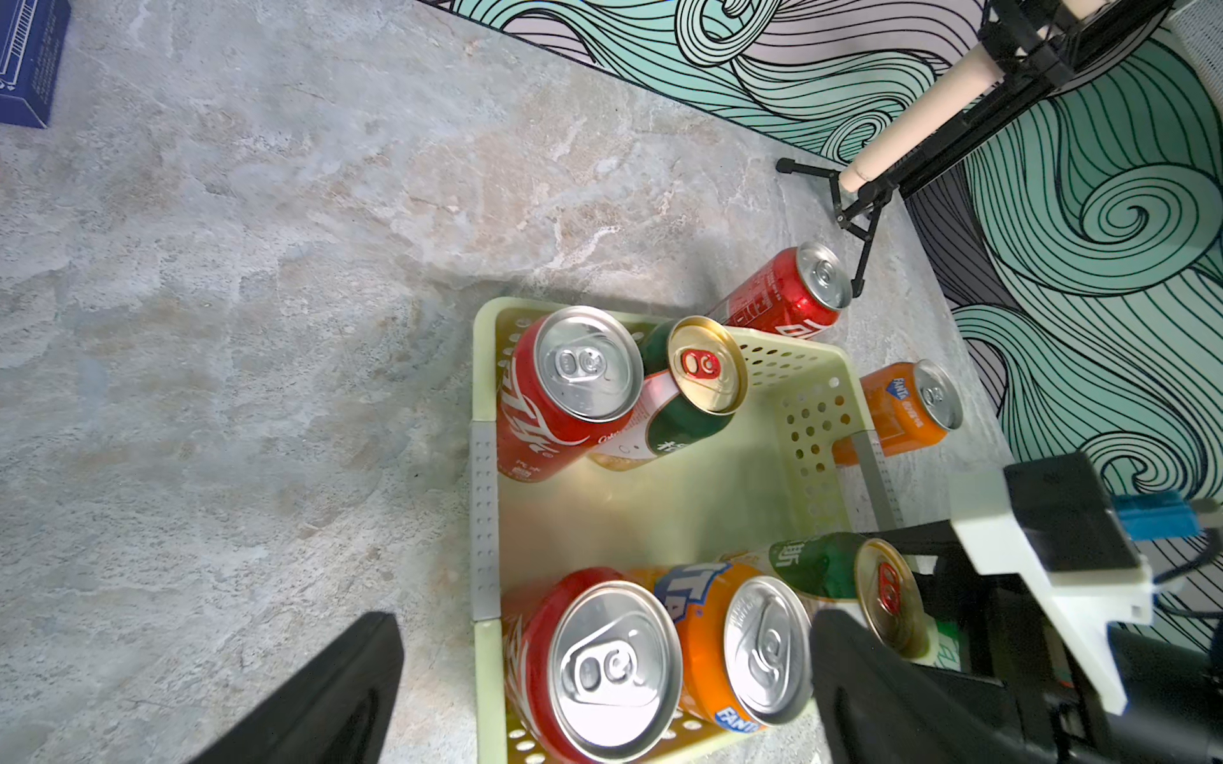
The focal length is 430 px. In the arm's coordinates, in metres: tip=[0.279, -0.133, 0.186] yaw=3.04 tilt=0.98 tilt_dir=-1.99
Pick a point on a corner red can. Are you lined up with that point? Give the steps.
Corner red can: pixel (571, 383)
Where the gripper would land if lowered vertically: (504, 619)
Error right in the image ≈ 0.013 m
Error up in the image ≈ 0.088 m
Image right, in the arm's axes = (cos(yaw), sin(yaw)) = (cos(3.04), sin(3.04)) = (-0.995, 0.101)
Image up, in the arm's axes = (-sin(yaw), cos(yaw)) = (-0.101, -0.995)
Move = error right * image right + error up * image up = 0.013 * (-0.995, 0.101) + 0.088 * (-0.101, -0.995) = (-0.022, -0.086) m
New position = tip + move = (0.279, -0.133) + (-0.022, -0.086) = (0.257, -0.219) m
Length of the move = sqrt((-0.022)^2 + (-0.086)^2) = 0.089 m
Lined up (within 0.02 m)? 0.089 >= 0.02, so no
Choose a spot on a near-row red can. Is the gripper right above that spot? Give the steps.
Near-row red can: pixel (592, 640)
Where the gripper would land if lowered vertically: (504, 619)
Error right in the image ≈ 0.027 m
Error up in the image ≈ -0.006 m
Image right, in the arm's axes = (cos(yaw), sin(yaw)) = (cos(3.04), sin(3.04)) = (-0.995, 0.101)
Image up, in the arm's axes = (-sin(yaw), cos(yaw)) = (-0.101, -0.995)
Move = error right * image right + error up * image up = 0.027 * (-0.995, 0.101) + (-0.006) * (-0.101, -0.995) = (-0.026, 0.009) m
New position = tip + move = (0.279, -0.133) + (-0.026, 0.009) = (0.253, -0.124) m
Length of the move = sqrt((-0.026)^2 + 0.009^2) = 0.028 m
Lined up (within 0.02 m)? 0.028 >= 0.02, so no
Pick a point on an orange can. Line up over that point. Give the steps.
Orange can: pixel (911, 391)
Where the gripper would land if lowered vertically: (504, 619)
Error right in the image ≈ 0.283 m
Error up in the image ≈ 0.137 m
Image right, in the arm's axes = (cos(yaw), sin(yaw)) = (cos(3.04), sin(3.04)) = (-0.995, 0.101)
Image up, in the arm's axes = (-sin(yaw), cos(yaw)) = (-0.101, -0.995)
Move = error right * image right + error up * image up = 0.283 * (-0.995, 0.101) + 0.137 * (-0.101, -0.995) = (-0.295, -0.108) m
New position = tip + move = (0.279, -0.133) + (-0.295, -0.108) = (-0.016, -0.241) m
Length of the move = sqrt((-0.295)^2 + (-0.108)^2) = 0.314 m
Already lined up (within 0.02 m)? 0.314 >= 0.02, so no
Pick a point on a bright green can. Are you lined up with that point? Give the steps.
Bright green can: pixel (694, 391)
Where the gripper would land if lowered vertically: (504, 619)
Error right in the image ≈ 0.081 m
Error up in the image ≈ 0.097 m
Image right, in the arm's axes = (cos(yaw), sin(yaw)) = (cos(3.04), sin(3.04)) = (-0.995, 0.101)
Image up, in the arm's axes = (-sin(yaw), cos(yaw)) = (-0.101, -0.995)
Move = error right * image right + error up * image up = 0.081 * (-0.995, 0.101) + 0.097 * (-0.101, -0.995) = (-0.090, -0.088) m
New position = tip + move = (0.279, -0.133) + (-0.090, -0.088) = (0.189, -0.221) m
Length of the move = sqrt((-0.090)^2 + (-0.088)^2) = 0.126 m
Lined up (within 0.02 m)? 0.126 >= 0.02, so no
